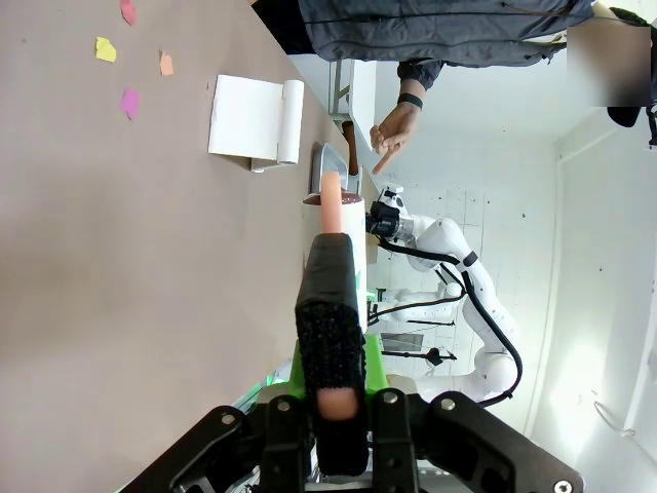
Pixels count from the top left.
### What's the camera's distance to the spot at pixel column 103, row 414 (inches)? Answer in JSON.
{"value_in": 10.5}

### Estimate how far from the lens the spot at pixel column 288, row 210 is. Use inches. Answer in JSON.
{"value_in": 27.7}

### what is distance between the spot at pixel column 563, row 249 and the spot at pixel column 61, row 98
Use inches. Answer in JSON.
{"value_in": 155.1}

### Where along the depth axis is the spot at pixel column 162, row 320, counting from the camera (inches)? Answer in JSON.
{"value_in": 14.0}

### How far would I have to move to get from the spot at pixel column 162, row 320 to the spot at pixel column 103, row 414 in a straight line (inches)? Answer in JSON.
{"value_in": 4.7}

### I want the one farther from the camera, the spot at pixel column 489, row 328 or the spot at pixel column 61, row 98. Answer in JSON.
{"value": "spot at pixel column 489, row 328"}

